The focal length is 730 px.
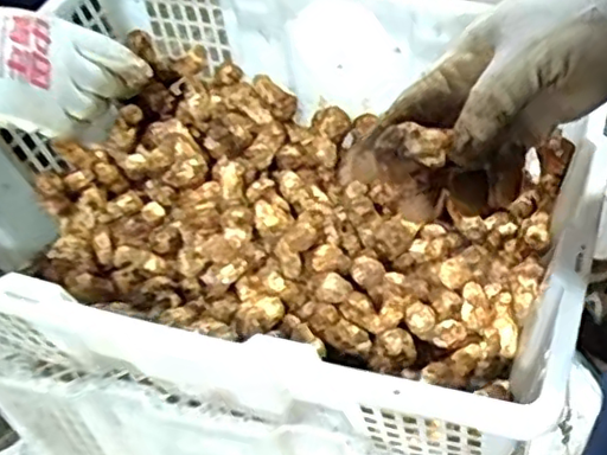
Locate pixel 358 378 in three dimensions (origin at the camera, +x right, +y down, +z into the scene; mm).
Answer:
(30, 81, 389)

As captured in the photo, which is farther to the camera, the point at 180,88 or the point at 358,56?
the point at 180,88

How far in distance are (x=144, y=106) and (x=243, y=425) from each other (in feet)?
1.046

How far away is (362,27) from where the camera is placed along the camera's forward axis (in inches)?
25.07

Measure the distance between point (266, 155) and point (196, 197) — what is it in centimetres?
7.4

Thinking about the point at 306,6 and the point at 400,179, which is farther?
the point at 306,6

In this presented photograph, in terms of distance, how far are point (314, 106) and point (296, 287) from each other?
0.222m

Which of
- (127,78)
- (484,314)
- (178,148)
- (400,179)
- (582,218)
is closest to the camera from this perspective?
(400,179)

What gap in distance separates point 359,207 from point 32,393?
1.006ft

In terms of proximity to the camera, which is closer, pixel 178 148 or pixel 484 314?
pixel 484 314

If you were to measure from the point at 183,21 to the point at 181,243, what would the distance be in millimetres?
213

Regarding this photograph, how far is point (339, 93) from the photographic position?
26.94 inches

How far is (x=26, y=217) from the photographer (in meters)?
0.643

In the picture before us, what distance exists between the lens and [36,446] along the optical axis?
732 mm

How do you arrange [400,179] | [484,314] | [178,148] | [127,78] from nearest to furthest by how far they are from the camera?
[400,179] → [484,314] → [127,78] → [178,148]

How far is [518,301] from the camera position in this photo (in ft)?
1.743

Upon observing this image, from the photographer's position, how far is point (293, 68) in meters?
0.691

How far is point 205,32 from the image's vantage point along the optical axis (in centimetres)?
71.1

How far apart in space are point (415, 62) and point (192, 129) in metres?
0.227

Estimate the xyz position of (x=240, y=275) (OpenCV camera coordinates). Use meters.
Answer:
(-0.049, 0.039, 0.597)

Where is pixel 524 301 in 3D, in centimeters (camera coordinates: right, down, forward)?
(16.6, 5.5, 52.7)

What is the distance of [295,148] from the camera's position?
67.1 centimetres

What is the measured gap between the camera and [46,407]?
642 millimetres
